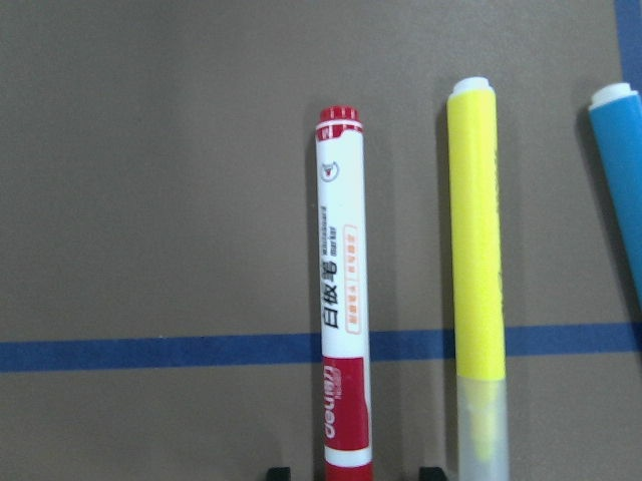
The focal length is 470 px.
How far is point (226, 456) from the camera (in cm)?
15.3
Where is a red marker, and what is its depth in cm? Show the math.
Position in the image: (339, 137)
Edge pixels: (321, 294), (366, 293)
Size in pixels = √((366 − 321)² + (294 − 293)²) = 45 px
Real size ≈ 1.4 cm
Depth = focal length × real size ÷ size in pixels = 470 × 1.4 ÷ 45 = 14.6 cm
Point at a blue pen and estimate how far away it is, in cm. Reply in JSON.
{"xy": [616, 107], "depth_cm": 15.0}
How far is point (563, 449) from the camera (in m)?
0.155
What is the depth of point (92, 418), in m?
0.153
